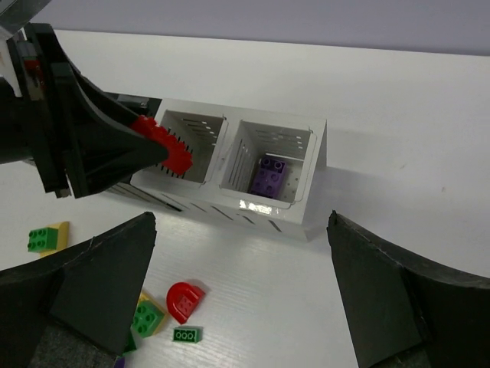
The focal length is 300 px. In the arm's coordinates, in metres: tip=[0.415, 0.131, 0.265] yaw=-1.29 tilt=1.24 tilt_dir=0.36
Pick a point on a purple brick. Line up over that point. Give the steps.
Purple brick: at (268, 176)
Where the gripper would land: (295, 265)
Gap right in the picture ≈ -0.024 m
Gap up in the picture ≈ 0.105 m
Picture right, in the arm's axes = (cos(yaw), sin(yaw)) = (cos(-1.29), sin(-1.29)) = (0.277, -0.961)
Picture up, in the arm's axes = (-sin(yaw), cos(yaw)) = (0.961, 0.277)
Move = gap right × picture right + gap up × picture up = -0.024 × (0.277, -0.961) + 0.105 × (0.961, 0.277) = (0.094, 0.052) m
New position = tip + move = (0.415, 0.131) + (0.094, 0.052) = (0.509, 0.183) m
Length of the move = √(0.094² + 0.052²) = 0.107 m
Lined up already (within 0.02 m)? 0.107 ≥ 0.02, so no
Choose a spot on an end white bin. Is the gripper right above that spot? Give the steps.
End white bin: at (315, 164)
Where the gripper would land: (295, 265)
Gap right in the picture ≈ 0.037 m
Gap up in the picture ≈ 0.080 m
Picture right, in the arm's axes = (cos(yaw), sin(yaw)) = (cos(-1.29), sin(-1.29)) = (0.277, -0.961)
Picture up, in the arm's axes = (-sin(yaw), cos(yaw)) = (0.961, 0.277)
Move = gap right × picture right + gap up × picture up = 0.037 × (0.277, -0.961) + 0.080 × (0.961, 0.277) = (0.087, -0.013) m
New position = tip + move = (0.415, 0.131) + (0.087, -0.013) = (0.502, 0.118) m
Length of the move = √(0.087² + (-0.013)²) = 0.088 m
Lined up (within 0.02 m)? 0.088 ≥ 0.02, so no
